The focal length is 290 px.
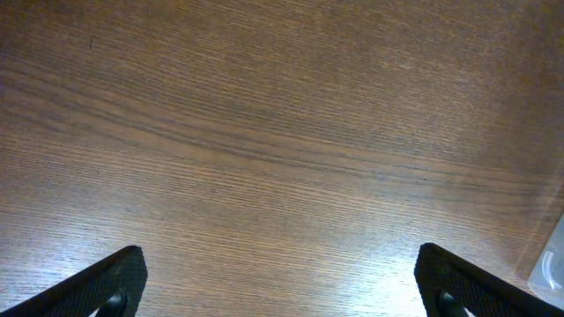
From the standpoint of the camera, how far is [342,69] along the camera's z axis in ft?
0.62

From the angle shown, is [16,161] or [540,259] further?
[540,259]

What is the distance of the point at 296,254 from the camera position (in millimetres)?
215

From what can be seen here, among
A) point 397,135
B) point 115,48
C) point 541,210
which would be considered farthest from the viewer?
point 541,210

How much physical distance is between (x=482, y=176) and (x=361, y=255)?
110 mm

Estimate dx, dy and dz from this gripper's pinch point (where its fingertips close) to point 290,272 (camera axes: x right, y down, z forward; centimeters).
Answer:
(0.7, 5.3, 12.3)

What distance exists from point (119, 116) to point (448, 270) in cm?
19.1

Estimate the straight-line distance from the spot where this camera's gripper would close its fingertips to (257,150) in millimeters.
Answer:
109

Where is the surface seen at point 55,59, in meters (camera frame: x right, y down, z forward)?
(-0.137, -0.060, 0.170)

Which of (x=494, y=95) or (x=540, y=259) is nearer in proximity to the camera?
(x=494, y=95)

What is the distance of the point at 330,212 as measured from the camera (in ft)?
0.69

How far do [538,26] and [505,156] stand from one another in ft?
0.30

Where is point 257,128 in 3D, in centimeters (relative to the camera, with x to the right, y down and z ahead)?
(-1.7, -2.1, 19.2)

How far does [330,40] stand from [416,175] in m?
0.12

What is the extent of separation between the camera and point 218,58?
18.0 centimetres

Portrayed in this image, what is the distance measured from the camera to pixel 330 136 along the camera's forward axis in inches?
7.79

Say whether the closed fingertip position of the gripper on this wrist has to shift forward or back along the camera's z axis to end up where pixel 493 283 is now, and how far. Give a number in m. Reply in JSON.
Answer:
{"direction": "back", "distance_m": 0.030}

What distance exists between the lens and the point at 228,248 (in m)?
0.21

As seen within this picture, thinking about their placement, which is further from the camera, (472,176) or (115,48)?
(472,176)

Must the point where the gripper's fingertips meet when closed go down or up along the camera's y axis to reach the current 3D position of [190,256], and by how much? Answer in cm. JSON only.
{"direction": "down", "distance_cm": 3.7}

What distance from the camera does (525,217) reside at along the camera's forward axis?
9.02 inches

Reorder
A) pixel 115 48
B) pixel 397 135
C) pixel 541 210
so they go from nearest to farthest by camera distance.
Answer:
pixel 115 48 < pixel 397 135 < pixel 541 210

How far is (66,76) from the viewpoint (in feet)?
0.57

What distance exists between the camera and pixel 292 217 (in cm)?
20.8

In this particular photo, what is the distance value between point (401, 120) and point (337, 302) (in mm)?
151

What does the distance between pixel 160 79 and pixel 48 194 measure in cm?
10.8

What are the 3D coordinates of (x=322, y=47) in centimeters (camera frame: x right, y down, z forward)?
(2.6, -7.2, 18.4)
